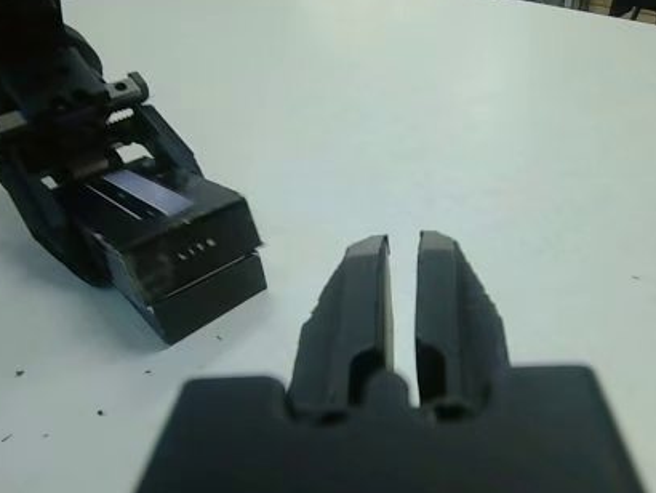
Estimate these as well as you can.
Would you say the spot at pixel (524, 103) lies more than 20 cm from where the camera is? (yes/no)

Yes

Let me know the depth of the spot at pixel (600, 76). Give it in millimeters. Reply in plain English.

The camera sees the spot at pixel (600, 76) at a depth of 376 mm.

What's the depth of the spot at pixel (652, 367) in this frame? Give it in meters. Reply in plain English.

The camera sees the spot at pixel (652, 367) at a depth of 0.151 m.

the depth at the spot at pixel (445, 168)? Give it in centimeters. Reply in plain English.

Seen from the camera, the spot at pixel (445, 168) lies at a depth of 27.4 cm.

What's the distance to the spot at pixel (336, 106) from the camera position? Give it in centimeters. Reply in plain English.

From where the picture was taken, the spot at pixel (336, 106) is about 36.7 cm away.

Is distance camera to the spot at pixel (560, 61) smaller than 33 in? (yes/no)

Yes

